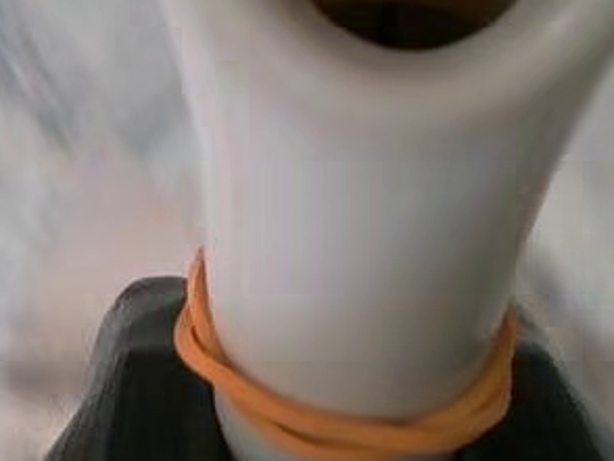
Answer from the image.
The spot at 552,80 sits 0.071 meters from the camera.
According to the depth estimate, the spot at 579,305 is 0.679 meters from the camera.
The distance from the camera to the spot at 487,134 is 0.071 meters.
